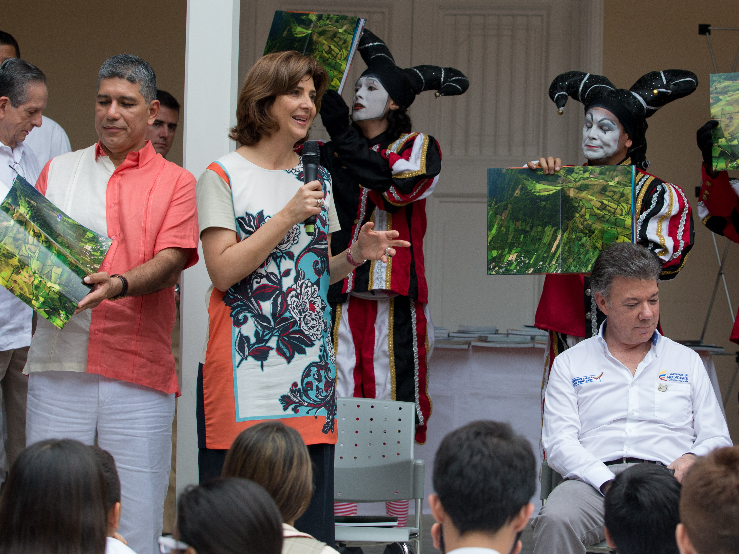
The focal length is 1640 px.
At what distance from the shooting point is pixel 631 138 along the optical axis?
637 centimetres

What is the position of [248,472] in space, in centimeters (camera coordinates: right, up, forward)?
(-23, -37, 313)

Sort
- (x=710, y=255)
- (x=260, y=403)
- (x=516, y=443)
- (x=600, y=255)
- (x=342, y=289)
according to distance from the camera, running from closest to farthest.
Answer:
(x=516, y=443)
(x=260, y=403)
(x=600, y=255)
(x=342, y=289)
(x=710, y=255)

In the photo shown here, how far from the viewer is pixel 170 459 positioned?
4899mm

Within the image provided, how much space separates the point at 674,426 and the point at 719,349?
104 inches

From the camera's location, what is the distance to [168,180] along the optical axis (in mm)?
4852

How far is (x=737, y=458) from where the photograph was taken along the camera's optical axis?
2771 millimetres

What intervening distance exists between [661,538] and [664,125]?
6809 millimetres

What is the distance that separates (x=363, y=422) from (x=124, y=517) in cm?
145

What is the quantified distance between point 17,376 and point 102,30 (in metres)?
4.30

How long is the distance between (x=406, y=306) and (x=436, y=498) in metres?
3.80

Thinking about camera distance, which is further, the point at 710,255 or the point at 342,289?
the point at 710,255

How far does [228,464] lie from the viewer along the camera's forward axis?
322cm

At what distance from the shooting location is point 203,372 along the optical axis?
4.43 meters

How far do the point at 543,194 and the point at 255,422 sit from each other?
195 centimetres

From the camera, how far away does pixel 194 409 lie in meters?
5.48

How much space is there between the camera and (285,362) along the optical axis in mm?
4387

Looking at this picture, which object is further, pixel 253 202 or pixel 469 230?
pixel 469 230

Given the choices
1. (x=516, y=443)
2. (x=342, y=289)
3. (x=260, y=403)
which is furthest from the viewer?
(x=342, y=289)

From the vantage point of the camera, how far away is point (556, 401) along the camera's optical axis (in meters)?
5.28

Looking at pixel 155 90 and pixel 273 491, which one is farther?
pixel 155 90

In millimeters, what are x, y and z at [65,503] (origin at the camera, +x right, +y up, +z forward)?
(-521, -388, 2811)

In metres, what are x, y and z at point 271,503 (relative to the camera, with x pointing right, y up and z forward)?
(-0.16, -0.36, 2.63)
